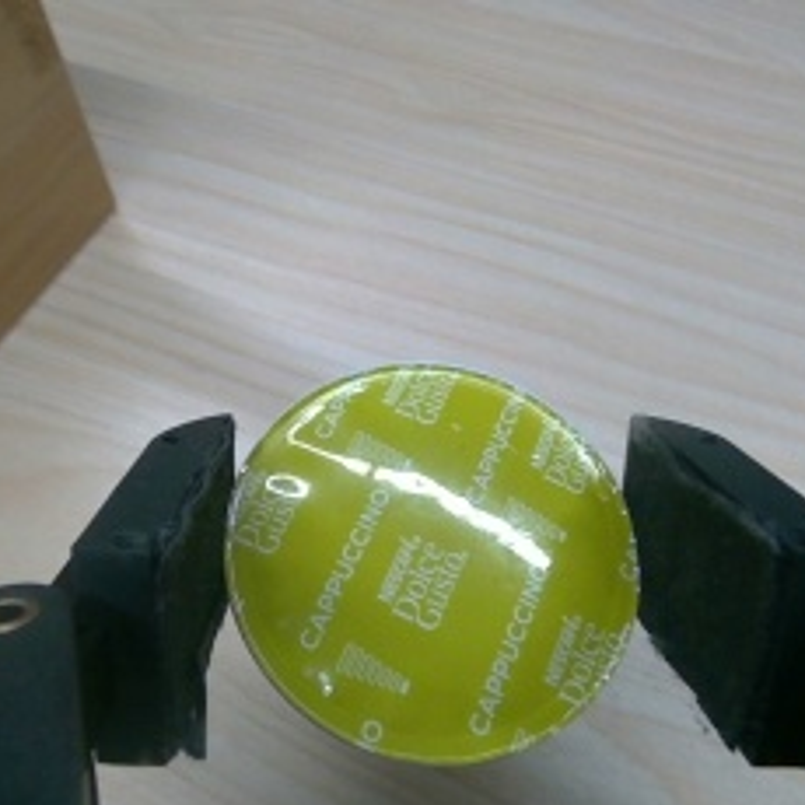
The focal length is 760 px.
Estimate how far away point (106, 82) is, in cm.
25.3
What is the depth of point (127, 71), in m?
0.256
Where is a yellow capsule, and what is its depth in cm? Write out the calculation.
Pixel: (432, 554)
Opposite edges: (229, 563), (635, 563)
Size in pixels = 635 - 229 = 406 px
Physical size ≈ 4.5 cm
Distance = focal length × physical size / size in pixels = 760 × 4.5 / 406 = 8.4 cm
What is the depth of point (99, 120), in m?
0.242
